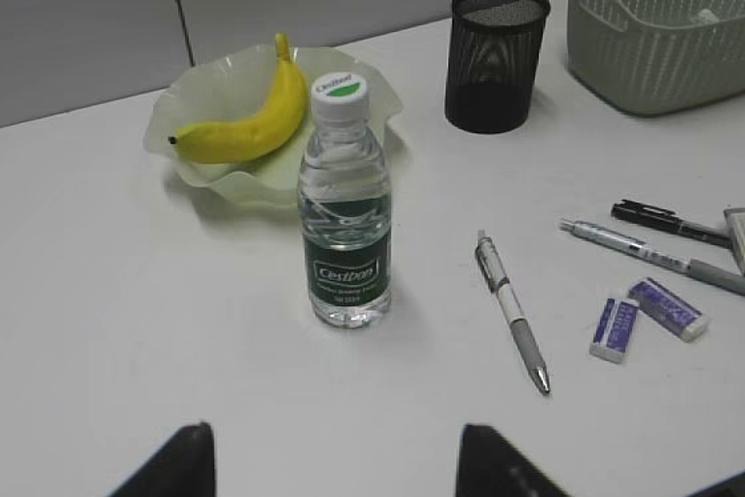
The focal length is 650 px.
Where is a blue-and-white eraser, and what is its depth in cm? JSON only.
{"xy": [669, 309], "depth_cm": 43.5}
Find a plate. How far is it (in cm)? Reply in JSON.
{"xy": [229, 87], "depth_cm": 61.8}
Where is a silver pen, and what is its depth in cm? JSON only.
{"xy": [486, 252], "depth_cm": 49.0}
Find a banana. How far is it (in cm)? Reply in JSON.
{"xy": [241, 140], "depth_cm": 54.7}
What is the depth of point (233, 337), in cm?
45.9
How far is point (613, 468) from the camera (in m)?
0.375
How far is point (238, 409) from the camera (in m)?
0.419
